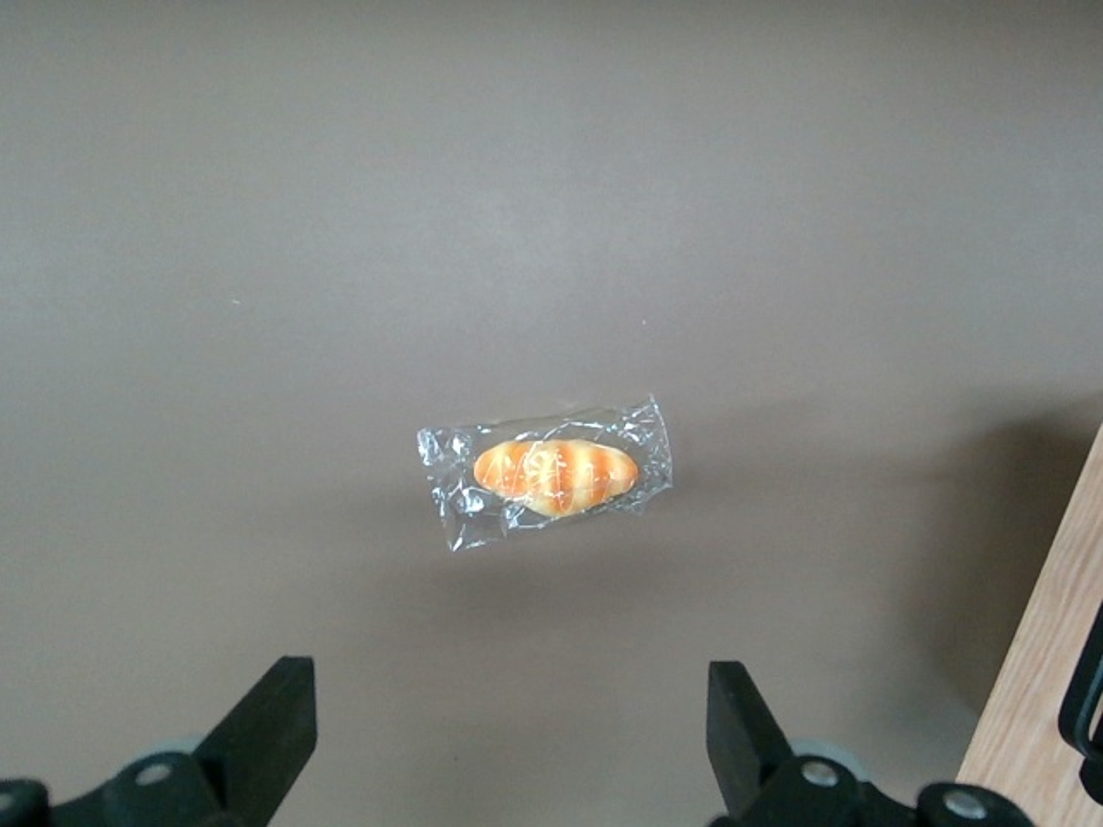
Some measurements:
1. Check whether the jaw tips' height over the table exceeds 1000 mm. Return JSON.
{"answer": false}
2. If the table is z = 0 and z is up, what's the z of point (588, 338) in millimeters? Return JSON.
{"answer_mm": 0}
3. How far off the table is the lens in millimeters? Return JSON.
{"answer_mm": 555}
